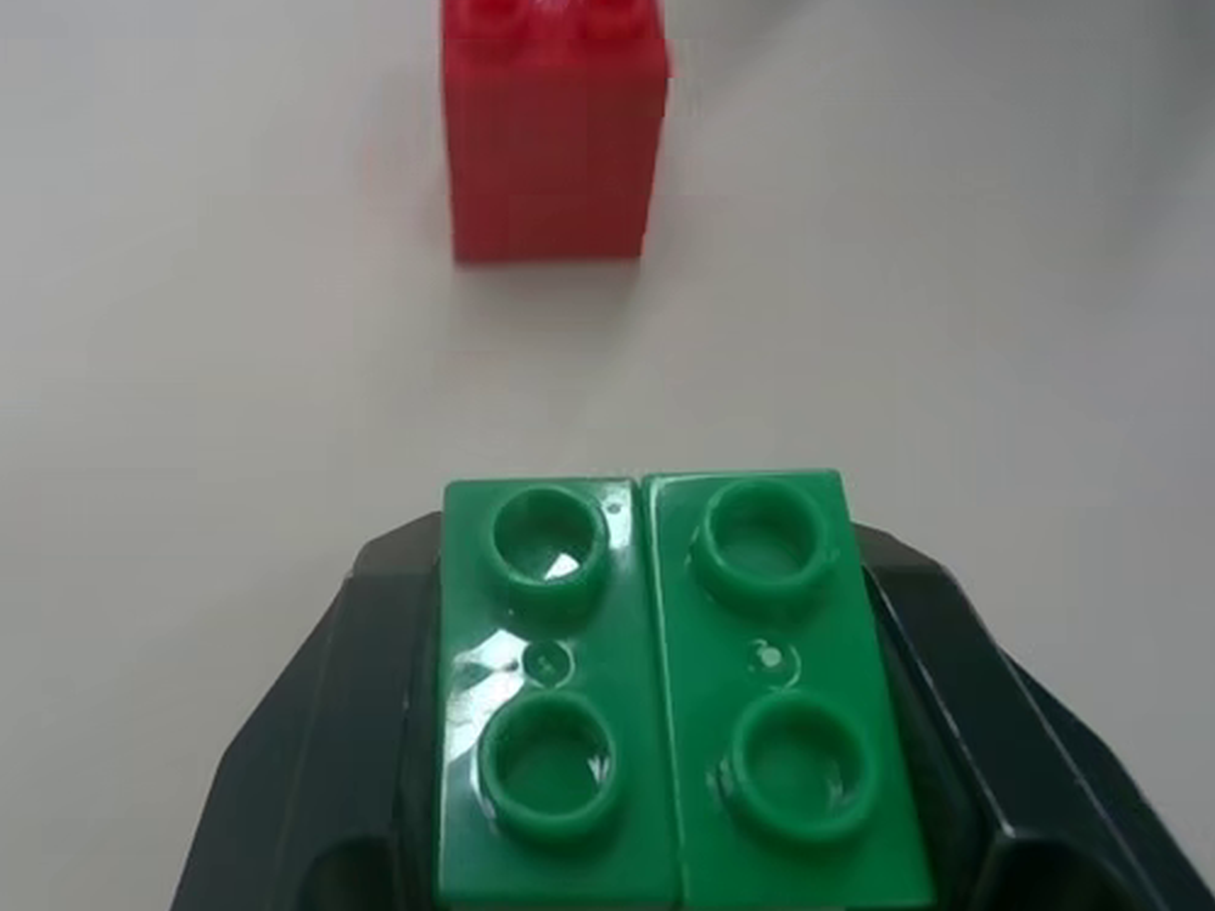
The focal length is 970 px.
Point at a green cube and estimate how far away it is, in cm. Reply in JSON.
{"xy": [680, 702], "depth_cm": 6.8}
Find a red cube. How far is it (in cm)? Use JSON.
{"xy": [553, 93], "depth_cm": 13.3}
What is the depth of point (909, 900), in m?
0.061
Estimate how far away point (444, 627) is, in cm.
7.3
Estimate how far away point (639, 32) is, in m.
0.131
